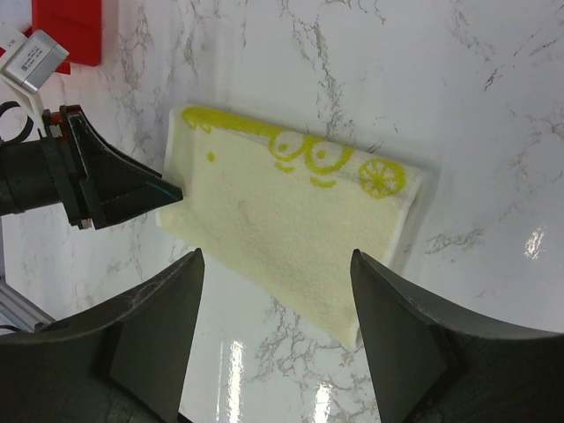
[request] What distance separates the cream-yellow towel at (x=280, y=203) from the camera, in meters? A rough figure will do. Reply in plain English.
[reply] The camera's distance to the cream-yellow towel at (x=280, y=203) comes out to 0.29 m.
